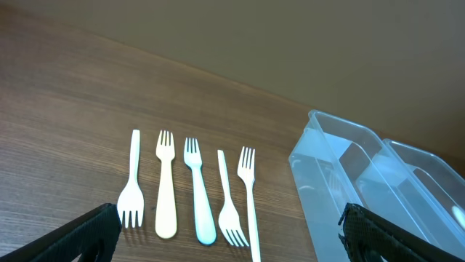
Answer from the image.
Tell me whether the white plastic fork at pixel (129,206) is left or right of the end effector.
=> left
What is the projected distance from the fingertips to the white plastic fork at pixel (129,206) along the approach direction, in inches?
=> 4.7in
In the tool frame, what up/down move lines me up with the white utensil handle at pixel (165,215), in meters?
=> 0.123m down
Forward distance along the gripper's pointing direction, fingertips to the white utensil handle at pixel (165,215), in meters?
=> 0.119m
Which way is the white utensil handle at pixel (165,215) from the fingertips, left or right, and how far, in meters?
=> 0.073m to the left
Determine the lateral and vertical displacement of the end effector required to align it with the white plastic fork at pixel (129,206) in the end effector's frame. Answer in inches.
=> 4.3in to the left, 4.3in down
